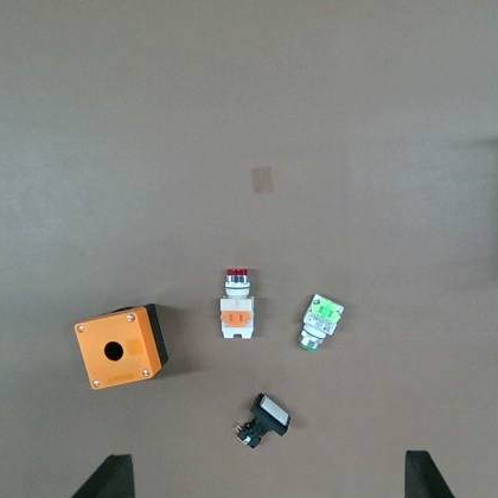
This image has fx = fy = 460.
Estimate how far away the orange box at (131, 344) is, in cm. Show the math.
Actual size ~ 8.8 cm
Edges: (84, 356), (162, 337)
Size in pixels = sqrt((162 - 84)**2 + (356 - 337)**2) = 80 px
Distance from the camera = focal length * actual size / size in pixels = 460 * 8.8 / 80 = 50.6 cm
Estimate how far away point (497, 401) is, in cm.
58.2
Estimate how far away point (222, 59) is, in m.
0.527
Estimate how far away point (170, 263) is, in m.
0.558
